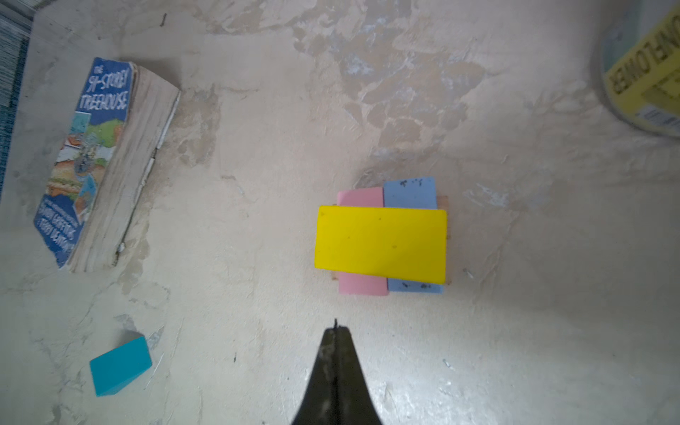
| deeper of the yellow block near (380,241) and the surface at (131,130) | surface at (131,130) |
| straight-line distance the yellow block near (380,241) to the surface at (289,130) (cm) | 13.8 |
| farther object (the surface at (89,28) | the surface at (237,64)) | surface at (89,28) |
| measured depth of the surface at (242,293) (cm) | 20.2 |
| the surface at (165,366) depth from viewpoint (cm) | 22.0 |
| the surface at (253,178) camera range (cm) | 21.3 |
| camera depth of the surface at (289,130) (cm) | 20.6 |
